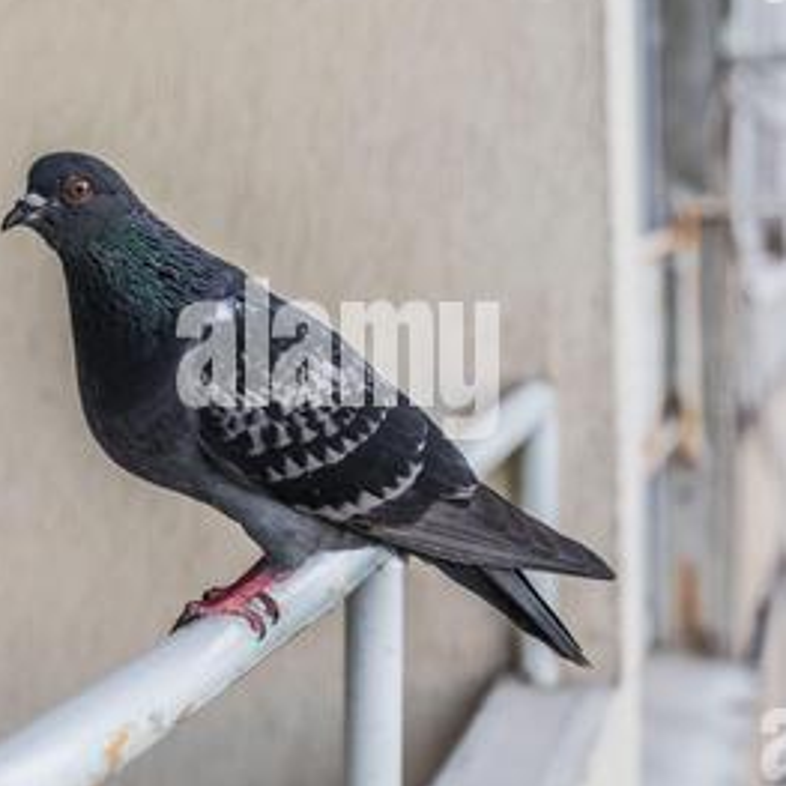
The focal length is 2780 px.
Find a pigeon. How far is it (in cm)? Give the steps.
Location: (267, 416)
Opposite edges: (10, 213), (584, 661)
Size in pixels = sqrt((584 - 10)**2 + (661 - 213)**2) = 728 px
Actual size ~ 27.0 cm
Distance = focal length * actual size / size in pixels = 2780 * 27.0 / 728 = 103.1 cm
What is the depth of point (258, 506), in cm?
107.5
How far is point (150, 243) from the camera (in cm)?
97.4
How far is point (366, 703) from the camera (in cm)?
143.4
